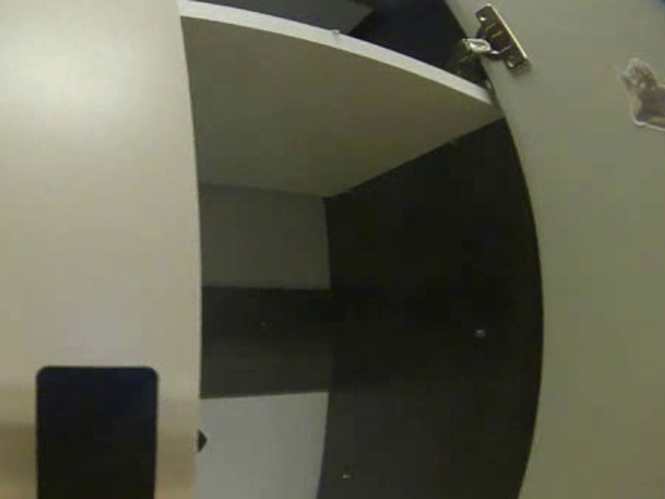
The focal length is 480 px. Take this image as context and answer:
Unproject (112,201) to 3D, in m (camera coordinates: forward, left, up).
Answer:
(0.130, 0.064, 0.018)

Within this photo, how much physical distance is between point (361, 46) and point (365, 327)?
292 millimetres

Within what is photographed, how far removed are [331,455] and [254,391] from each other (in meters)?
0.124

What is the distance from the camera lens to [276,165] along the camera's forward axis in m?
0.418

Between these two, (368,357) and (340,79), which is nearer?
(340,79)

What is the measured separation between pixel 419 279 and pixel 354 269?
0.098 metres

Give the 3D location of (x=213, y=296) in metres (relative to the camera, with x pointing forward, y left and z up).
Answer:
(0.440, 0.114, -0.051)

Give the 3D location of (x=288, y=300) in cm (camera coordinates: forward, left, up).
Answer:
(48.7, 4.5, -5.9)

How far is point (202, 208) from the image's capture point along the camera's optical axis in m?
0.449

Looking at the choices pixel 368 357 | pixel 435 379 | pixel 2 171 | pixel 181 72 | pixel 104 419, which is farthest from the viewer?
pixel 368 357

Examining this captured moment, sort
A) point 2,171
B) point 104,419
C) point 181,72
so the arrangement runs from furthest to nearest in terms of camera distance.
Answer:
1. point 181,72
2. point 2,171
3. point 104,419

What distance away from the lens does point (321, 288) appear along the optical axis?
512 millimetres

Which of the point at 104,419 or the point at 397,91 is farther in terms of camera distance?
the point at 397,91

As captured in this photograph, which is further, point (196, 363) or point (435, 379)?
point (435, 379)

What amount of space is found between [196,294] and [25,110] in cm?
8.6

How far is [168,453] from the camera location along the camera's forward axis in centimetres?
12.4

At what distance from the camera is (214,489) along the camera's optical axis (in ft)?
1.365

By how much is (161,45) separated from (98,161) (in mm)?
62

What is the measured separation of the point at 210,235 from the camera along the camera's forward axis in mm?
448

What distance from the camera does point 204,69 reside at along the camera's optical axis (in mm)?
243

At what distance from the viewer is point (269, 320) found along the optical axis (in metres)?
0.471

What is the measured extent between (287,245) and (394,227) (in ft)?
0.410

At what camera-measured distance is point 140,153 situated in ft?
0.456
